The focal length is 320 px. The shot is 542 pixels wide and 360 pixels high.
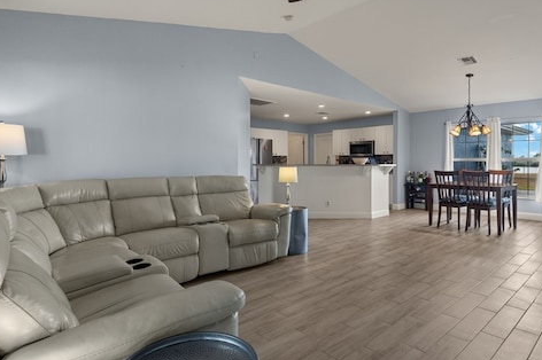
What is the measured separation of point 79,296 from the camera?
1897 millimetres

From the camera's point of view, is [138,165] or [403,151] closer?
[138,165]

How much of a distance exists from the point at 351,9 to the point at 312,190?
11.3 feet

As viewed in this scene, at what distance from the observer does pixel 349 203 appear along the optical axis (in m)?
6.25

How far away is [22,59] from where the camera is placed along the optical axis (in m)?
3.31

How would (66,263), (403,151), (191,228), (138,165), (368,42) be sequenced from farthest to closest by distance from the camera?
(403,151) > (368,42) > (138,165) > (191,228) > (66,263)

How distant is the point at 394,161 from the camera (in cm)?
744

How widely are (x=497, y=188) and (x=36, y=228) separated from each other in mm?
5628

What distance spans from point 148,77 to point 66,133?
1.07 metres

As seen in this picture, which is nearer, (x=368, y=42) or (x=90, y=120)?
(x=90, y=120)

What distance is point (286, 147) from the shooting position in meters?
9.10

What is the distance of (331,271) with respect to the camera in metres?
3.40

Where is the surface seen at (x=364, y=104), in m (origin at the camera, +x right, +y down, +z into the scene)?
(1.97, -1.58, 6.49)

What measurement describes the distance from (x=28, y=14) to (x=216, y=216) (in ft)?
9.04

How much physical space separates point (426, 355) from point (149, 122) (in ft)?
11.8

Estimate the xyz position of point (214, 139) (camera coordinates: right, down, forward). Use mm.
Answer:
(-757, -569, 4455)

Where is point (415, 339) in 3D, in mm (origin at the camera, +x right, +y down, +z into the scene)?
(938, 1029, 2080)

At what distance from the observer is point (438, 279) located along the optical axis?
309cm

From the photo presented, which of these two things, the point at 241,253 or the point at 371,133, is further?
the point at 371,133

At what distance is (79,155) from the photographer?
3.62 meters

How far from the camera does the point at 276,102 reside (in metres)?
6.21

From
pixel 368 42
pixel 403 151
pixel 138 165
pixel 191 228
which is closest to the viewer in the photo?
pixel 191 228

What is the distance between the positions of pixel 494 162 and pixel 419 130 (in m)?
1.80
